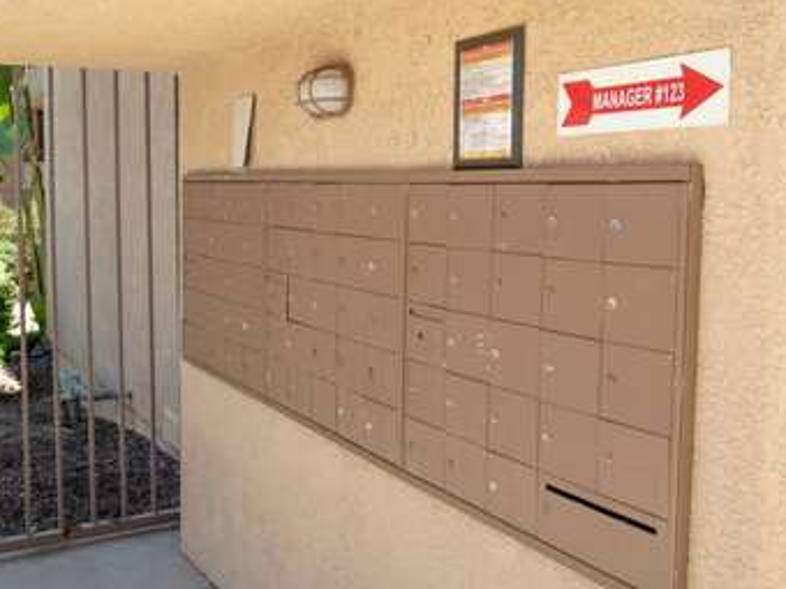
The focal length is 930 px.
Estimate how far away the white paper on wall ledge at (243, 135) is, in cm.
401.2
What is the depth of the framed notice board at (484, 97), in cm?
248.6
